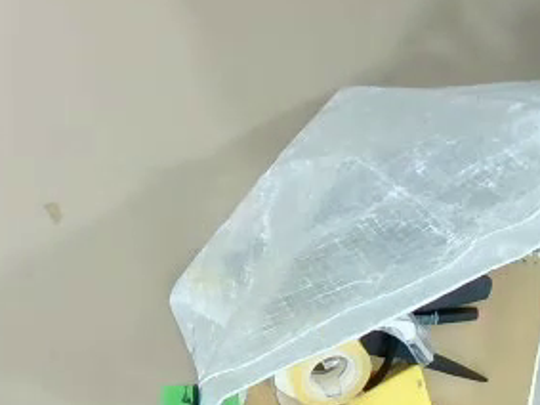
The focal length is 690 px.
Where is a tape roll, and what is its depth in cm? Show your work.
Location: (325, 381)
Edge pixels: (289, 397), (370, 362)
Apparent size = √((370 − 289)² + (397 − 362)²) = 88 px
Real size ≈ 4.9 cm
Depth = focal length × real size / apparent size = 690 × 4.9 / 88 = 38.4 cm
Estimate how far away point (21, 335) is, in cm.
39.3
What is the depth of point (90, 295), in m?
0.40
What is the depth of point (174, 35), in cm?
40.3
